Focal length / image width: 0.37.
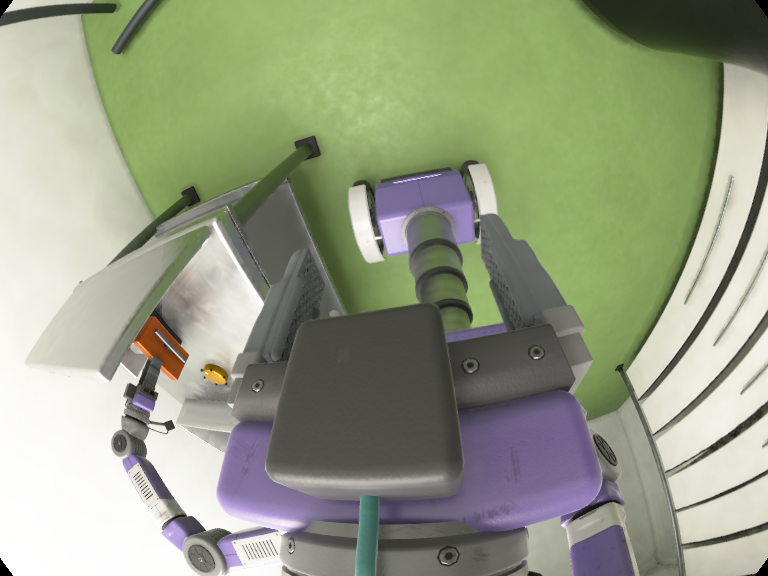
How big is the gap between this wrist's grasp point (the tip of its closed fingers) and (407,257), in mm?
1369

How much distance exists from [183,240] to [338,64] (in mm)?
961

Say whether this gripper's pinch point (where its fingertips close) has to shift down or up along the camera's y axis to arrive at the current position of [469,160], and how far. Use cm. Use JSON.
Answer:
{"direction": "up", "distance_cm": 50.3}

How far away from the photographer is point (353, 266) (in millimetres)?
1555

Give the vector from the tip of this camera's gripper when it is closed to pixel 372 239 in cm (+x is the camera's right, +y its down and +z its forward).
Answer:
(-4.9, -15.8, 87.5)

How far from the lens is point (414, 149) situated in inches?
44.66

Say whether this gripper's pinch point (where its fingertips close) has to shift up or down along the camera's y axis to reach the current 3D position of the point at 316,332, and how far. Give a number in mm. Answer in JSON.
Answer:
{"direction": "down", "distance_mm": 30}

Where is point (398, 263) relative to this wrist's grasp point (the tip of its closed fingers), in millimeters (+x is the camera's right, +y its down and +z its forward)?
(72, -113, 1383)

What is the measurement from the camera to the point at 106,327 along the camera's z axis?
10.23 inches

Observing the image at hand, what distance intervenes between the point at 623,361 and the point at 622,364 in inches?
1.90

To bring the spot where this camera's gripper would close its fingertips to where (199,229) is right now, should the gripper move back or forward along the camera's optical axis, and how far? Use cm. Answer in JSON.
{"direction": "forward", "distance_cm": 27.1}

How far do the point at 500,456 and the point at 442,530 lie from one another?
0.062 ft

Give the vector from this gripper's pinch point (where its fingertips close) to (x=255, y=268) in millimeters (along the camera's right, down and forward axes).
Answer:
(-275, -20, 392)

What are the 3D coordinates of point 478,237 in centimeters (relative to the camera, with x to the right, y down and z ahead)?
(38.9, -20.8, 110.8)

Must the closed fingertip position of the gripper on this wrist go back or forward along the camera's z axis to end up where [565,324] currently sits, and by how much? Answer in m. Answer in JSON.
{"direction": "back", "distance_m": 0.081}

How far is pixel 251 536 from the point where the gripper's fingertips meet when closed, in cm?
49.3

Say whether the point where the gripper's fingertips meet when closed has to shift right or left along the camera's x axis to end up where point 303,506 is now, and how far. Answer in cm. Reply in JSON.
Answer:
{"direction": "left", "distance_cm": 2.4}

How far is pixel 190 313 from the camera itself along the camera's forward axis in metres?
0.598

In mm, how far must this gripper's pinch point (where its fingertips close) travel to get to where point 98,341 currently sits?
413

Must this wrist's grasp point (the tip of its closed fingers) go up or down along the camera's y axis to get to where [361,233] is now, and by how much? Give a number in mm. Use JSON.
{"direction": "up", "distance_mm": 179}
